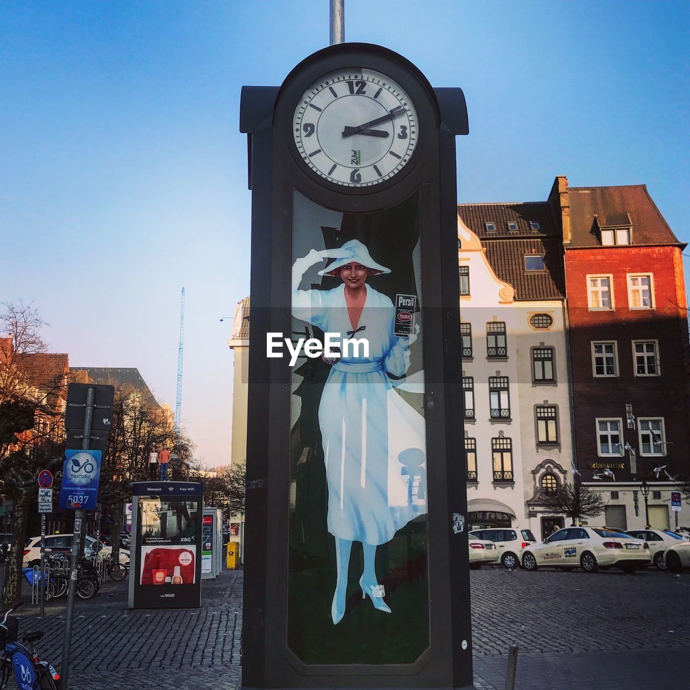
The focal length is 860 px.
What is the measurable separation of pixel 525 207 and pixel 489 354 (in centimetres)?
1136

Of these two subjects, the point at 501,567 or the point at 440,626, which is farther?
the point at 501,567

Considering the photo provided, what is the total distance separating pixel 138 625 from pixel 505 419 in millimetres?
35300

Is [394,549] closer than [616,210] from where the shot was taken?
Yes

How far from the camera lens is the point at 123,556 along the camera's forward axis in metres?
38.8

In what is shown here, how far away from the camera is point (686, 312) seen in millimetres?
45750

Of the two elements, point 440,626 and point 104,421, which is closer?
point 440,626

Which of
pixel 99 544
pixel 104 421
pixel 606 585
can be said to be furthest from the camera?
pixel 99 544

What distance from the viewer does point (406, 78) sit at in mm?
8188

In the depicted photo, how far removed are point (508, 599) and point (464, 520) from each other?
48.8 feet

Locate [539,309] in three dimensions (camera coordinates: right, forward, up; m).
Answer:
(11.70, 51.59, 2.15)

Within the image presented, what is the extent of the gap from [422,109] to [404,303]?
191 cm

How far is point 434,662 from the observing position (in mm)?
7301

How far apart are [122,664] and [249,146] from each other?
8.14 meters

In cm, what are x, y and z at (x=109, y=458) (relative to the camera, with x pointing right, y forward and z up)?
(-1179, 4306, -569)

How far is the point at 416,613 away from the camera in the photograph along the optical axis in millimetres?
7383

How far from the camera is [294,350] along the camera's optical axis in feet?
25.2

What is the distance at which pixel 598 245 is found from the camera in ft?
169

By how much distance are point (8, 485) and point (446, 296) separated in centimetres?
1662

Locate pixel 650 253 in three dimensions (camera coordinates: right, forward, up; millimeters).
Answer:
(18139, 50938, 5418)

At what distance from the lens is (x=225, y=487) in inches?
2213

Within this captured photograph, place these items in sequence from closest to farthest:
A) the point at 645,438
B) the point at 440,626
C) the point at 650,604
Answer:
the point at 440,626 → the point at 650,604 → the point at 645,438

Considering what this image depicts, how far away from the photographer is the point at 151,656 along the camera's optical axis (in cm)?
1333
